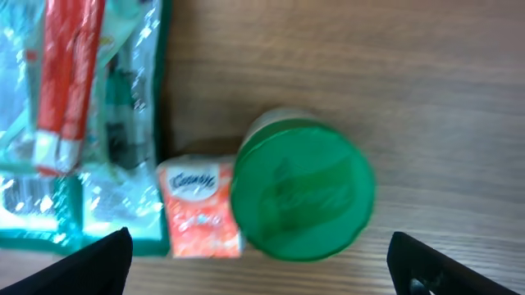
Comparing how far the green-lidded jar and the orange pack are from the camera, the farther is the orange pack.
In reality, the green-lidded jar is 2.6 inches wide.
